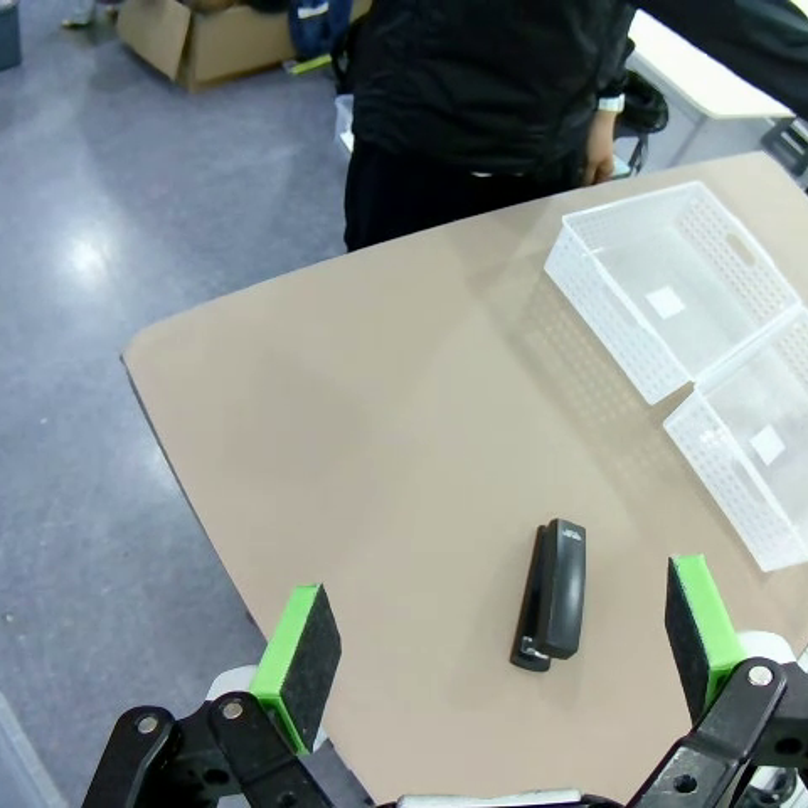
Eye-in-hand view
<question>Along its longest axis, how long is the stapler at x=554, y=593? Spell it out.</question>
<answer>twelve centimetres</answer>
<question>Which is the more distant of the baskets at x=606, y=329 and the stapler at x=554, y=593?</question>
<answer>the baskets</answer>
